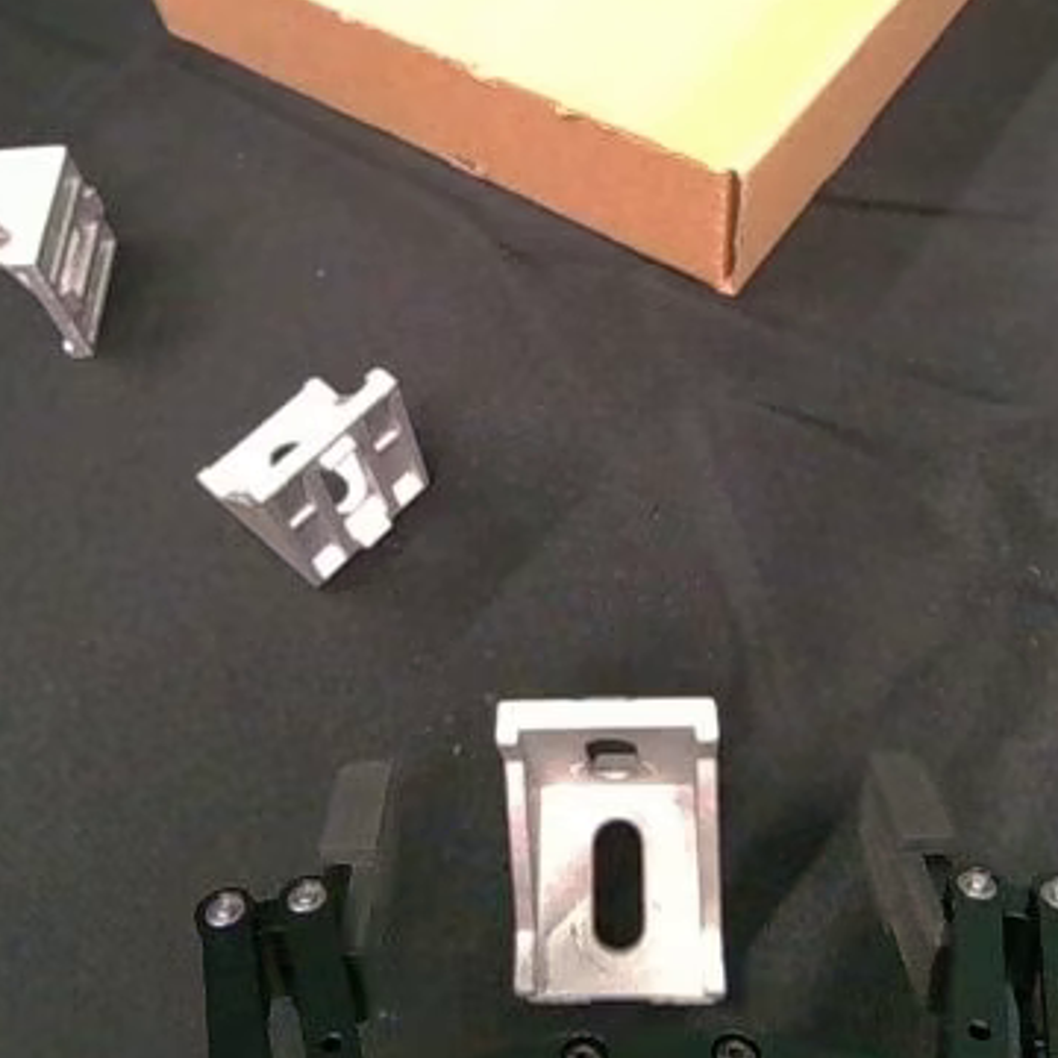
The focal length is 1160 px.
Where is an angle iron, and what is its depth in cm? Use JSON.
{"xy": [609, 891], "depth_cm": 19.6}
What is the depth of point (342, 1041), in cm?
11.8
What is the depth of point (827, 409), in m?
0.260
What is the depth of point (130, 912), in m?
0.212
